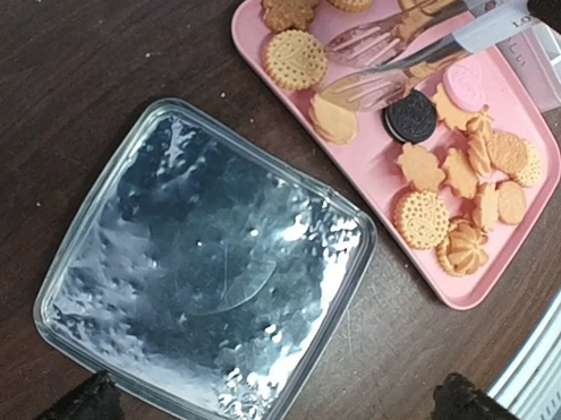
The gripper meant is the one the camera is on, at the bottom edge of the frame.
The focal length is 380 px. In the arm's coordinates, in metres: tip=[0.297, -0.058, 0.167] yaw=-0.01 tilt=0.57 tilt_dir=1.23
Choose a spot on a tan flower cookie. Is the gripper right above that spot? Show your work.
Tan flower cookie: pixel (424, 174)
Where the gripper would land: (230, 307)
Error right in the image ≈ 0.141 m
Error up in the image ≈ 0.093 m
Image right, in the arm's axes = (cos(yaw), sin(yaw)) = (cos(-0.01), sin(-0.01)) = (1.000, -0.010)
Image up, in the arm's axes = (-sin(yaw), cos(yaw)) = (0.010, 1.000)
Move = error right · image right + error up · image up = 0.141 · (1.000, -0.010) + 0.093 · (0.010, 1.000) = (0.142, 0.092) m
Goal = tip + move = (0.297, -0.058) + (0.142, 0.092) = (0.439, 0.034) m
Length of the move = √(0.142² + 0.092²) = 0.169 m
Lined up (within 0.02 m)? 0.169 ≥ 0.02, so no
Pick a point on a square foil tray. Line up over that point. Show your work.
Square foil tray: pixel (207, 270)
Where the gripper would land: (230, 307)
Error right in the image ≈ -0.015 m
Error up in the image ≈ 0.026 m
Image right, in the arm's axes = (cos(yaw), sin(yaw)) = (cos(-0.01), sin(-0.01)) = (1.000, -0.010)
Image up, in the arm's axes = (-sin(yaw), cos(yaw)) = (0.010, 1.000)
Move = error right · image right + error up · image up = -0.015 · (1.000, -0.010) + 0.026 · (0.010, 1.000) = (-0.015, 0.026) m
Goal = tip + move = (0.297, -0.058) + (-0.015, 0.026) = (0.282, -0.032) m
Length of the move = √((-0.015)² + 0.026²) = 0.030 m
Lined up to begin with (within 0.02 m)? 0.030 ≥ 0.02, so no
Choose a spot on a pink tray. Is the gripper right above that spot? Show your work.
Pink tray: pixel (366, 160)
Where the gripper would land: (230, 307)
Error right in the image ≈ 0.100 m
Error up in the image ≈ 0.105 m
Image right, in the arm's axes = (cos(yaw), sin(yaw)) = (cos(-0.01), sin(-0.01)) = (1.000, -0.010)
Image up, in the arm's axes = (-sin(yaw), cos(yaw)) = (0.010, 1.000)
Move = error right · image right + error up · image up = 0.100 · (1.000, -0.010) + 0.105 · (0.010, 1.000) = (0.101, 0.104) m
Goal = tip + move = (0.297, -0.058) + (0.101, 0.104) = (0.398, 0.046) m
Length of the move = √(0.101² + 0.104²) = 0.145 m
Lined up (within 0.02 m)? 0.145 ≥ 0.02, so no
